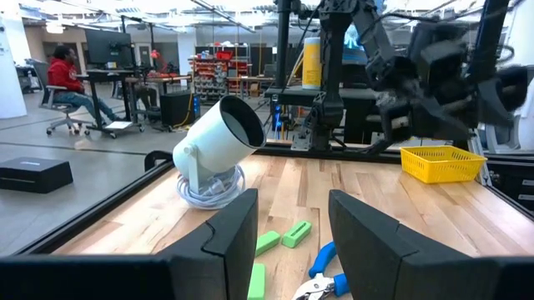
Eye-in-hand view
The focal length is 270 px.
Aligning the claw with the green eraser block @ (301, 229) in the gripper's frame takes 2.7 cm right and 13.7 cm down.
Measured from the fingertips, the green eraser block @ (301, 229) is 21.9 cm away.
